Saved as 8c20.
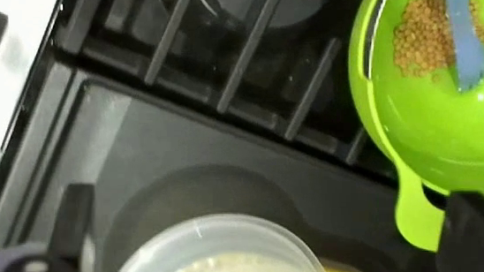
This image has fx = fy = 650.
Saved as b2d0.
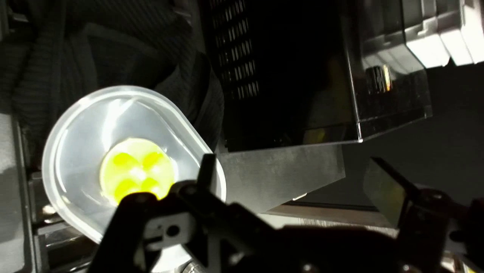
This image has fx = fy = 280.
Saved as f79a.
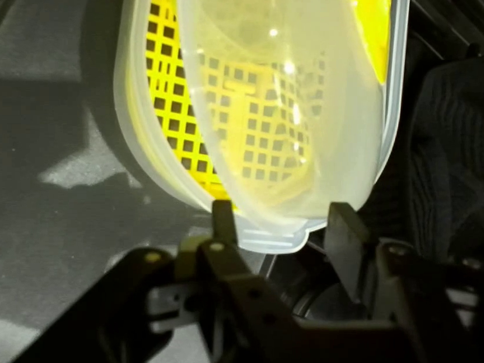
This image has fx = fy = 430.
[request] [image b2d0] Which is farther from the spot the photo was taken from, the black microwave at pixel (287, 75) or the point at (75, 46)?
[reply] The black microwave at pixel (287, 75).
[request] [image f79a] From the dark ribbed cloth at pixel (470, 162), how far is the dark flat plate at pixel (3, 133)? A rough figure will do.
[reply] 352 mm.
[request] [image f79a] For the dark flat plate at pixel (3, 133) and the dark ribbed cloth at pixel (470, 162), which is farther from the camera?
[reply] The dark ribbed cloth.
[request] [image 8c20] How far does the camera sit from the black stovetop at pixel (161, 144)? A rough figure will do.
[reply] 481 mm.
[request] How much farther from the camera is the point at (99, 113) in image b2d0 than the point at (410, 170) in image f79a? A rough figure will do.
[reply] 74 mm.
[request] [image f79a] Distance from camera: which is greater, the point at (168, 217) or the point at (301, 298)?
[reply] The point at (301, 298).
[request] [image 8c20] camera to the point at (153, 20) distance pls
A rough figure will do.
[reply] 471 mm.
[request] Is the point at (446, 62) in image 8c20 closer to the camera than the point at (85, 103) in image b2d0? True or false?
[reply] False.
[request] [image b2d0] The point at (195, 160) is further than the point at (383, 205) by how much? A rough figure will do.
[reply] 297 mm.
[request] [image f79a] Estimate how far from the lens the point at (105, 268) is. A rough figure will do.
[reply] 253 mm.
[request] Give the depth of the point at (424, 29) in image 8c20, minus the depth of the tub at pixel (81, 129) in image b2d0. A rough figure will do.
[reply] 154 mm.
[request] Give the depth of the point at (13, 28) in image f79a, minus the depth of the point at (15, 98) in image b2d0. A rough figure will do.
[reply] -62 mm.
